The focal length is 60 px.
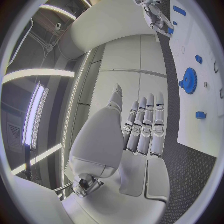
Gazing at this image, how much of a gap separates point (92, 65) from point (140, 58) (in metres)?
1.47

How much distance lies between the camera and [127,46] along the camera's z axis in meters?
1.05

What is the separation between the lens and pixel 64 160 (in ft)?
4.65

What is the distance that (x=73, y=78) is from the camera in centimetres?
145.6

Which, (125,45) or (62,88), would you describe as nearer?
(125,45)

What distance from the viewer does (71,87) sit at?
1.42 m

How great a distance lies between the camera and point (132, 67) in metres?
0.98

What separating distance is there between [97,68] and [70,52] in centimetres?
86.2

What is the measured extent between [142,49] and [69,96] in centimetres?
191.5

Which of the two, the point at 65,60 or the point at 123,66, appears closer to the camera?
the point at 123,66

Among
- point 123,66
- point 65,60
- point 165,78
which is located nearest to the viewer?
point 165,78

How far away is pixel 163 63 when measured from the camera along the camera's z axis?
2.504 ft

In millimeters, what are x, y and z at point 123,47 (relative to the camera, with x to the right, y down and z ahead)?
(234, -1114, 1076)

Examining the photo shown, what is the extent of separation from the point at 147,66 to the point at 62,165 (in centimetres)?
289.4

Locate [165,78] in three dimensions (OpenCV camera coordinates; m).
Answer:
(0.835, -0.440, 0.757)

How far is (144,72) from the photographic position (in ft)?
2.94

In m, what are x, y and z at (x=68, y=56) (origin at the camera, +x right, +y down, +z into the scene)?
(-1.294, -1.306, 1.299)

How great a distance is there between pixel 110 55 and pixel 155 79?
989 mm

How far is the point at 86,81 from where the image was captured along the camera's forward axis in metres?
1.78

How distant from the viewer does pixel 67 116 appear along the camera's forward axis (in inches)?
56.41

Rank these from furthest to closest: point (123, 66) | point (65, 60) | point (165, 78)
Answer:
1. point (65, 60)
2. point (123, 66)
3. point (165, 78)

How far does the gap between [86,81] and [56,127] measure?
4.879ft

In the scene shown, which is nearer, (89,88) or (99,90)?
(99,90)
